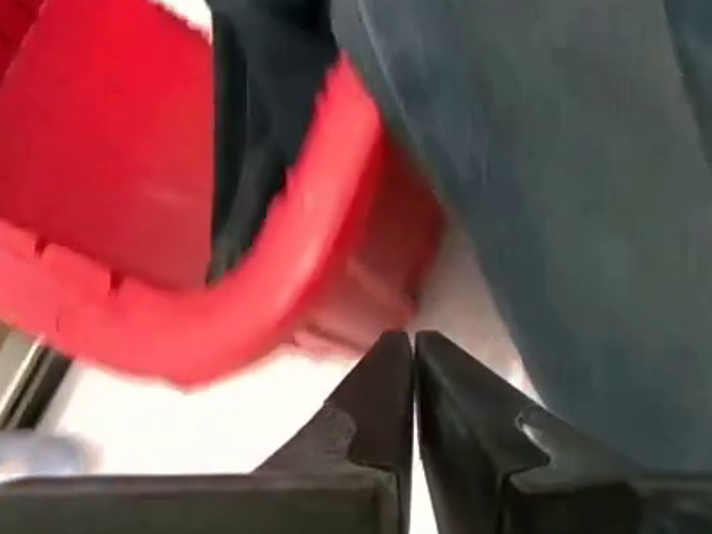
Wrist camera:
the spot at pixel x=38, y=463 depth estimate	36.0cm
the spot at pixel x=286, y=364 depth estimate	35.4cm
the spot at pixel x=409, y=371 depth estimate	8.7cm
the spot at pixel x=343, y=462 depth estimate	6.1cm
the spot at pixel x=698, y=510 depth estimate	3.5cm
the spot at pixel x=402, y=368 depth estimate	8.7cm
